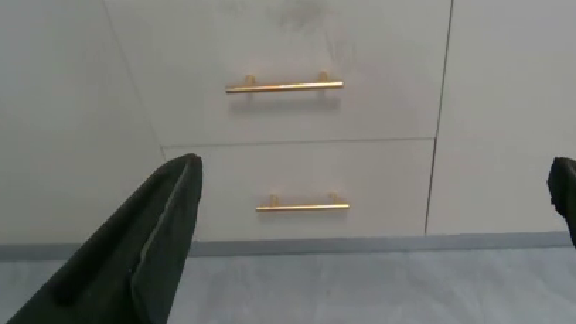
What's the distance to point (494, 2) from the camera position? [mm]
532
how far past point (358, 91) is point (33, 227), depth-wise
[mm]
278
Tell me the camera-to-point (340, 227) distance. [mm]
840
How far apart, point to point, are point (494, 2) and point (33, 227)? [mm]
861
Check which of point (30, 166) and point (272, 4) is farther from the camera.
point (30, 166)
